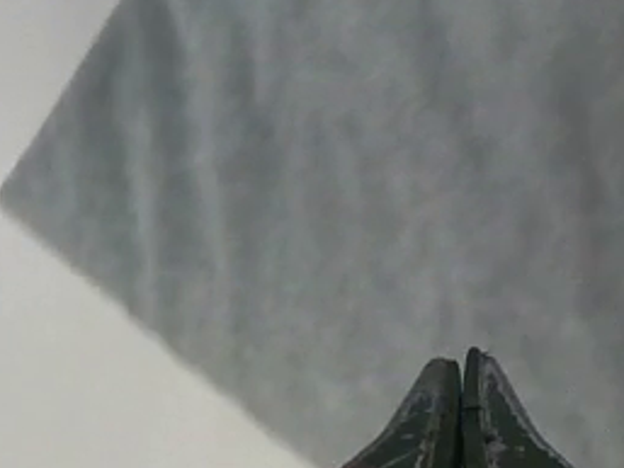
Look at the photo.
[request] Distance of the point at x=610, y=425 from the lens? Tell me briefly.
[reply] 22.7 centimetres from the camera.
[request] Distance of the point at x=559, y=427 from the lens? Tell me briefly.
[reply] 23.4 centimetres from the camera.
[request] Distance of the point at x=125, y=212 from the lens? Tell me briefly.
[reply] 31.8 centimetres from the camera.
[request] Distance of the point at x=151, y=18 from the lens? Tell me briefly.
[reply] 31.3 centimetres from the camera.
